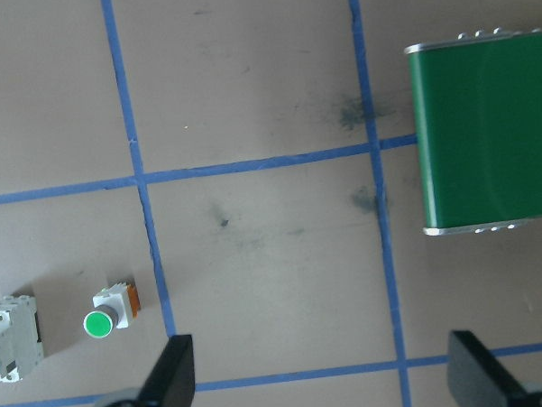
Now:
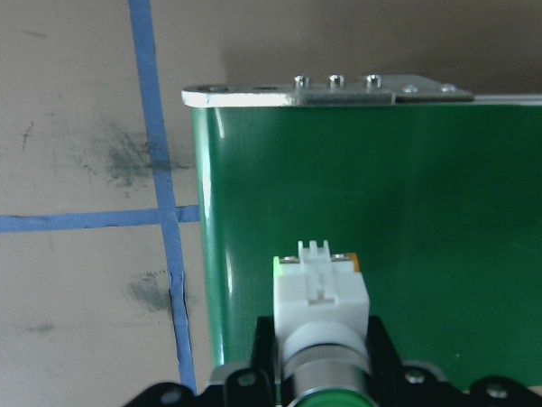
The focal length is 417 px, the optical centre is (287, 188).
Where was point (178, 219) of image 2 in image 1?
[379, 148]
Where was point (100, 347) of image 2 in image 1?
[332, 244]
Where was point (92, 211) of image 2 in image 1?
[330, 148]
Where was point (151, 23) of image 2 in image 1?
[363, 37]
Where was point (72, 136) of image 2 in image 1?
[321, 104]
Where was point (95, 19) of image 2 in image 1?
[335, 40]
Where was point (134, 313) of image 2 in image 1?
[354, 216]
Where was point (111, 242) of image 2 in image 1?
[340, 167]
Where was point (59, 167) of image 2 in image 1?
[313, 123]
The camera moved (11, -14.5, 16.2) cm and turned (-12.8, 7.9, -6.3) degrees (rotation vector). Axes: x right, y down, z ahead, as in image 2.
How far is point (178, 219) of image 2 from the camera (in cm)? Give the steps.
Same point in image 1: (379, 148)
Lens distortion: small
With the camera's turn undone = (379, 148) rotated by (12.8, -7.9, 6.3) degrees = (332, 60)
Shift in y = 60 - 219 = -159 px
Pixels from centre = 60 - 188 = -128 px
Depth = (focal length * move down - pixels from centre * move ahead) / shift = (417 * (-14.5) - (-128) * 16.2) / (-159) = (-6046.5 - (-2073.6)) / (-159) = -3972.9 / (-159) = 25.0 cm
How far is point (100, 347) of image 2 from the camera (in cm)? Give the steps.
Same point in image 1: (332, 244)
Lens distortion: small
With the camera's turn undone = (332, 244) rotated by (12.8, -7.9, 6.3) degrees = (273, 152)
Shift in y = 152 - 347 = -195 px
Pixels from centre = 152 - 188 = -36 px
Depth = (focal length * move down - pixels from centre * move ahead) / shift = (417 * (-14.5) - (-36) * 16.2) / (-195) = (-6046.5 - (-583.2)) / (-195) = -5463.3 / (-195) = 28.0 cm
